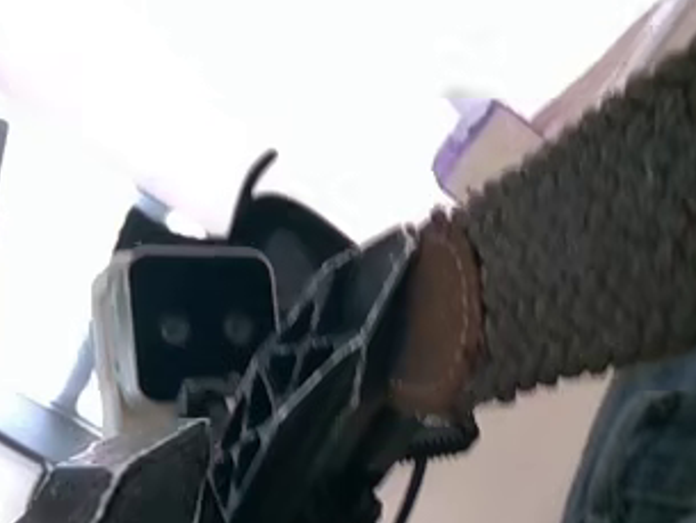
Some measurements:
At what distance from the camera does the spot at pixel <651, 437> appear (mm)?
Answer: Roughly 307 millimeters from the viewpoint.
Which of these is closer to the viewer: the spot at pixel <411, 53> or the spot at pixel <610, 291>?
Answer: Should be the spot at pixel <610, 291>.
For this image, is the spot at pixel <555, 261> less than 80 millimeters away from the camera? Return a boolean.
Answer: False
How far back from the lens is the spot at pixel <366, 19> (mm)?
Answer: I'd say 1181 millimeters.
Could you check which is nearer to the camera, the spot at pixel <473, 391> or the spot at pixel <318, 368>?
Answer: The spot at pixel <473, 391>, I think.
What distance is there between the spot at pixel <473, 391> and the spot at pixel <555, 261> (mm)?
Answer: That's roughly 30 millimeters.
